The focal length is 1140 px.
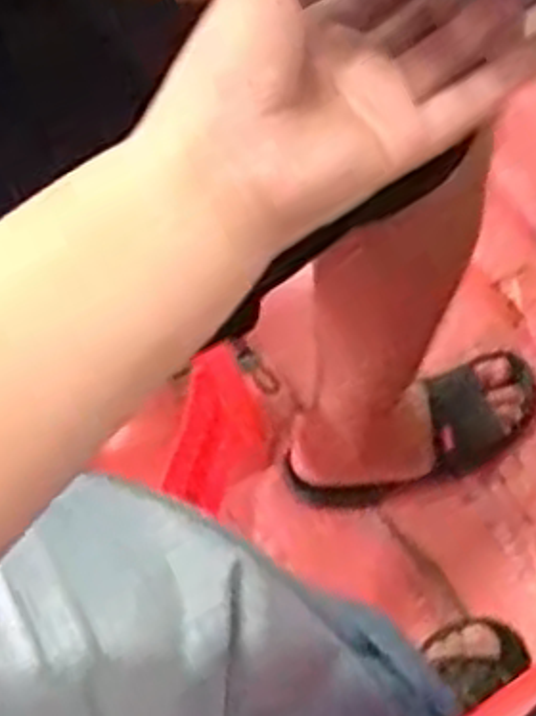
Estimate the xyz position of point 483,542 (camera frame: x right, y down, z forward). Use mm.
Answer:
(198, 168, 1062)

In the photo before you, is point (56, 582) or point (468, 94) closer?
point (468, 94)

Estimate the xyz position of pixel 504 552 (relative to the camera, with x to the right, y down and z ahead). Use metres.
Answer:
(0.216, 0.175, 1.052)

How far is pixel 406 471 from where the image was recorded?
1093 mm

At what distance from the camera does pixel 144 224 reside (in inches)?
12.92

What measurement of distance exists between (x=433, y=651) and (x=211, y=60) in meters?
0.587

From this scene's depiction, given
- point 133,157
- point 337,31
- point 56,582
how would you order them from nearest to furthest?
1. point 133,157
2. point 337,31
3. point 56,582

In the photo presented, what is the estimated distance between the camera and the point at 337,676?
61.8cm

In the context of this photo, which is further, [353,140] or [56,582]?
[56,582]

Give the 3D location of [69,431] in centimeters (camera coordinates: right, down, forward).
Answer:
(-5.3, 1.9, 32.3)

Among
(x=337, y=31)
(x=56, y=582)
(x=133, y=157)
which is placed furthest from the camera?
(x=56, y=582)

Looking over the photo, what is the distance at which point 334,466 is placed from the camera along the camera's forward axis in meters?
1.082

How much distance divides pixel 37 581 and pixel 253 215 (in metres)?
0.229

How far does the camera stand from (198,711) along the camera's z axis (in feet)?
1.768

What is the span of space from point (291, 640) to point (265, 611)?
0.084ft

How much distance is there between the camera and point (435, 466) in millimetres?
1111

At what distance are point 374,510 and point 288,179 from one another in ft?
2.637

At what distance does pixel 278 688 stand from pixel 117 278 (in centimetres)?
31.4

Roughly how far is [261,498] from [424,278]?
33.7 cm

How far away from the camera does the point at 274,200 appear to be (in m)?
0.337

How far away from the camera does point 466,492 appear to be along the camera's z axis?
1.101 m

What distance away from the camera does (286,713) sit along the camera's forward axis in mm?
581
